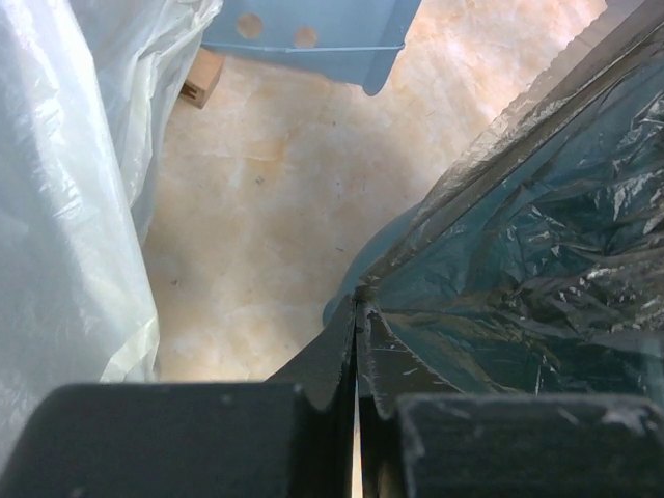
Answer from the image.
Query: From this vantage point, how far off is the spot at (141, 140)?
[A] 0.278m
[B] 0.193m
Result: B
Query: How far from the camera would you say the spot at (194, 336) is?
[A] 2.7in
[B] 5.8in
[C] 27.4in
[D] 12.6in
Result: D
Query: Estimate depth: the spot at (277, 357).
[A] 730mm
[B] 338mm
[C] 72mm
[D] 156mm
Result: B
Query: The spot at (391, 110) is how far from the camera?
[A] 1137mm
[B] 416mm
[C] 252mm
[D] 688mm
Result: B
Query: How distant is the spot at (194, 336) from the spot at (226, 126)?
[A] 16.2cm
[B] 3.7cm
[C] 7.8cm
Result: A
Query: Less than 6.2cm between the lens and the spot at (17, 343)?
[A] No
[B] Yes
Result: A
